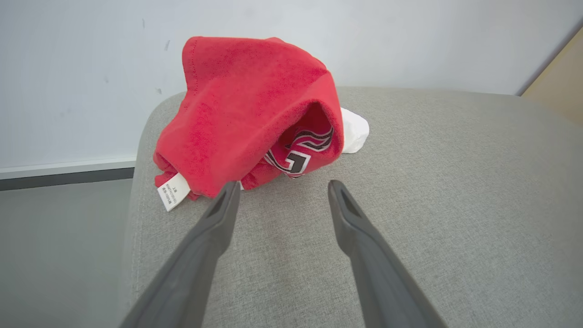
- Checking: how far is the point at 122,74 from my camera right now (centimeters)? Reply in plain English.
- From where the picture was taken, the point at 122,74 is about 41.2 cm away.
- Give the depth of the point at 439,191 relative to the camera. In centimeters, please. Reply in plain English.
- As far as I can tell, the point at 439,191 is 20.9 cm from the camera.
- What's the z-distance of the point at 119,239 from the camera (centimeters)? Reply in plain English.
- The camera sees the point at 119,239 at a depth of 47.5 cm.
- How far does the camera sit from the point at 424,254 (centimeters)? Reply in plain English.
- The range from the camera to the point at 424,254 is 16.6 cm.
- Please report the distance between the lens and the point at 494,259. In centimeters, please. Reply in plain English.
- Relative to the camera, the point at 494,259 sits at a depth of 16.9 cm.
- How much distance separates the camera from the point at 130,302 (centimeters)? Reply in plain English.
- The point at 130,302 lies at roughly 13.5 cm from the camera.
